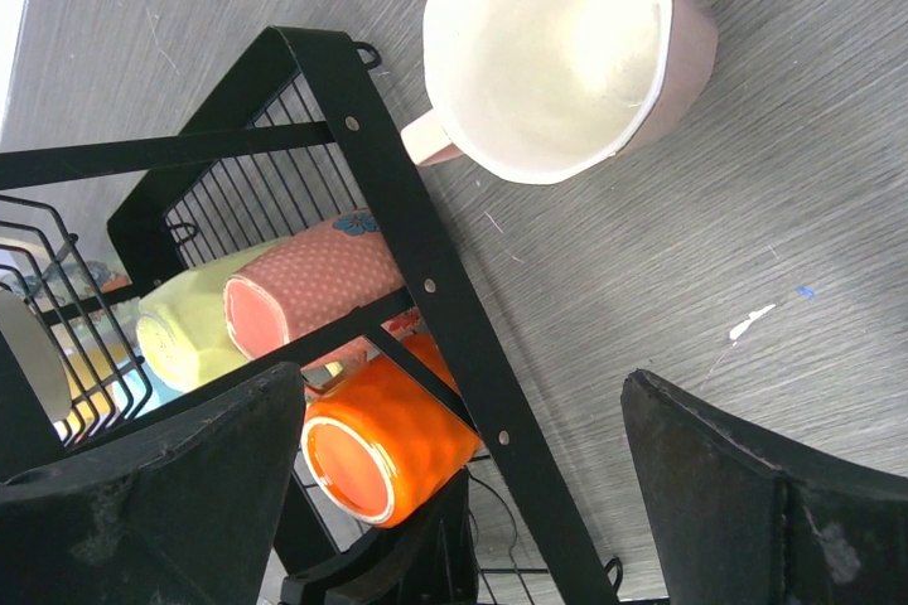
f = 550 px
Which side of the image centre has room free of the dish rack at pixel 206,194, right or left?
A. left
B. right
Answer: B
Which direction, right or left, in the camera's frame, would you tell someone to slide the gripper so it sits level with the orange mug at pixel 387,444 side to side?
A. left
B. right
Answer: A
